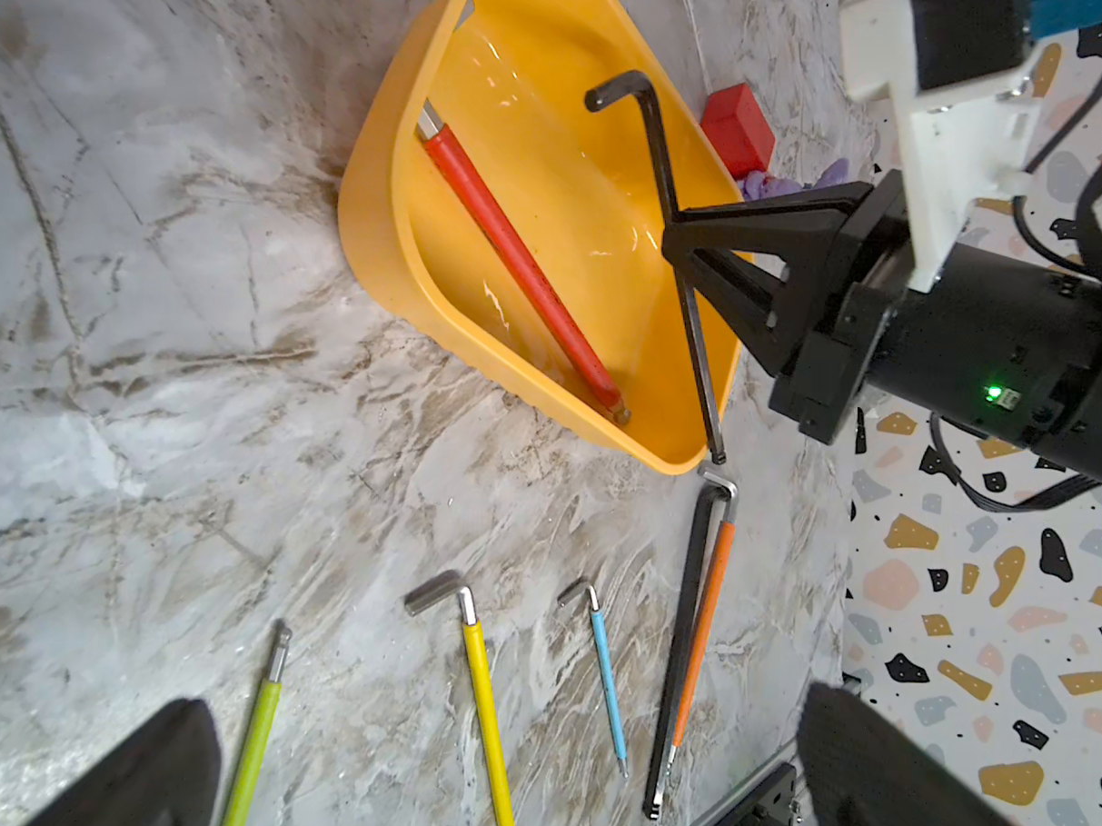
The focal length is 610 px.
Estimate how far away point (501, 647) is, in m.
0.333
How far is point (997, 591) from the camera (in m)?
0.660
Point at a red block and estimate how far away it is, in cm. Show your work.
Position in the image: (734, 123)
Edge pixels: (717, 91), (757, 169)
Size in pixels = sqrt((757 - 717)^2 + (169 - 91)^2) = 88 px
Actual size: about 5.9 cm
Distance from the camera = focal length * actual size / size in pixels = 610 * 5.9 / 88 = 40.9 cm
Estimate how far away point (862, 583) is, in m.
0.756
